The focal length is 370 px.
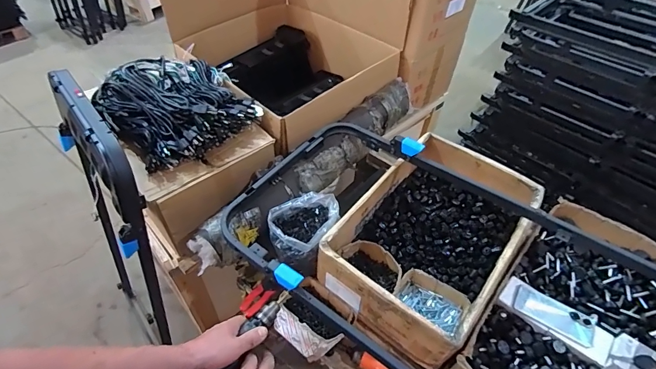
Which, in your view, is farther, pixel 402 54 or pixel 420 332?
pixel 402 54

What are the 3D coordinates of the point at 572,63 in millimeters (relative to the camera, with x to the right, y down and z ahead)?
(927, -461, 1456)

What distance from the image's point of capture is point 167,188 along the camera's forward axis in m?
0.855

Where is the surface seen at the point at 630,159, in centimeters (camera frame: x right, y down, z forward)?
(116.5, -9.5, 148.3)

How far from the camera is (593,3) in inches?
68.64

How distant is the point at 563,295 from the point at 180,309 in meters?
1.412

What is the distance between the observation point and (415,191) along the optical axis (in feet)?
3.645

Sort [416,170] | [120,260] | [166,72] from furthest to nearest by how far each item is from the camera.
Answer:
[120,260] → [416,170] → [166,72]

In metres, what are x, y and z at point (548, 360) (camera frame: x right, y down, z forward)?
(0.469, 0.376, 0.804)

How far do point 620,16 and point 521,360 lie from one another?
1630 mm

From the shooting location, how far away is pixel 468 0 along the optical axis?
128.0cm

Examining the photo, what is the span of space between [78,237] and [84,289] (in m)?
0.337

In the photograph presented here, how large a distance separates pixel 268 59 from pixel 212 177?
0.709 m

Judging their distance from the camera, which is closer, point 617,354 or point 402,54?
point 617,354

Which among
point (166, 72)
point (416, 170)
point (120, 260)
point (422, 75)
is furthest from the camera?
point (120, 260)

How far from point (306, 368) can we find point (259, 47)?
4.249 ft

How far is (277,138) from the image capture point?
1.008m

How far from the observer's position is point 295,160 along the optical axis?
0.980 m

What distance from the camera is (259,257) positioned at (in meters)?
0.762

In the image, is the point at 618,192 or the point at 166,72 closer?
the point at 166,72

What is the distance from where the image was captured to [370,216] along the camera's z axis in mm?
1040

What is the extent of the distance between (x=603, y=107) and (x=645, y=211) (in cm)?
53.1

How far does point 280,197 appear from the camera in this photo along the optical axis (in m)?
0.932
